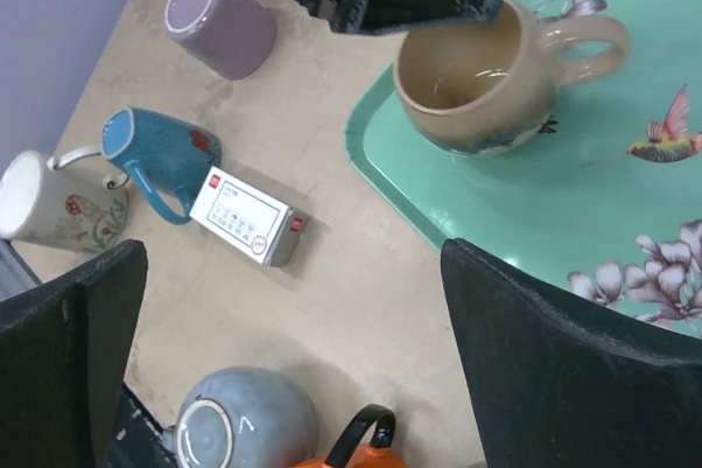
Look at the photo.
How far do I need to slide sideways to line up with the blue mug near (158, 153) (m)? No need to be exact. 0.13 to the left
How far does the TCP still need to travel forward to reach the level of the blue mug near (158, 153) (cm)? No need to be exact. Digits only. 25
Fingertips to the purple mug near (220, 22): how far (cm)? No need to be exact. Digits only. 40
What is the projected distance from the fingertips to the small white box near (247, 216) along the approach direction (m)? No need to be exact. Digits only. 0.19
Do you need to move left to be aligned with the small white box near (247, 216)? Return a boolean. True
